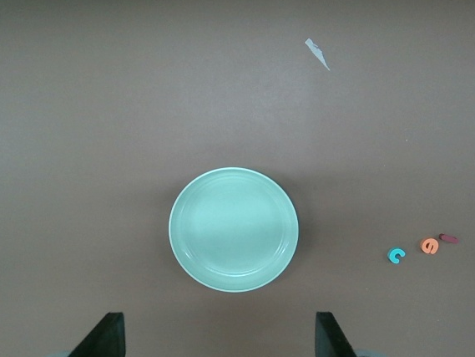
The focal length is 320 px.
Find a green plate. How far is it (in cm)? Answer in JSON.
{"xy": [234, 222], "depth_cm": 51.1}
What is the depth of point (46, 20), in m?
0.468
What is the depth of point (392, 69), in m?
0.466
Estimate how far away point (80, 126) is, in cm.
49.5
